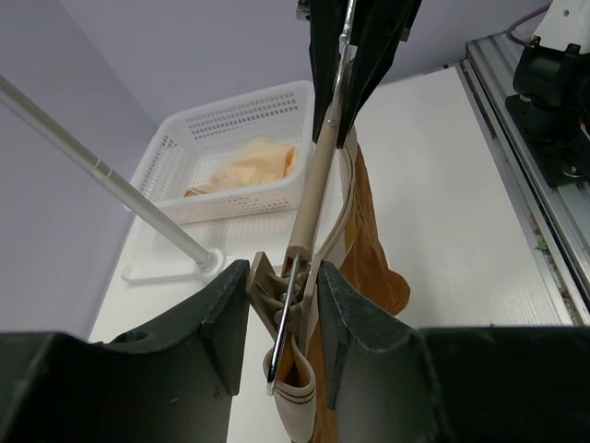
Prompt: does the spot at pixel column 488, row 153 sit closer to the lens than the spot at pixel column 320, row 275 does
Yes or no?
Response: No.

Prompt: does the spot at pixel column 99, row 166 sit closer to the lens than the spot at pixel column 130, row 93 does
Yes or no?
Response: Yes.

Prompt: does the spot at pixel column 321, row 183 sit closer to the lens than the spot at pixel column 529, row 160 does
Yes or no?
Response: Yes.

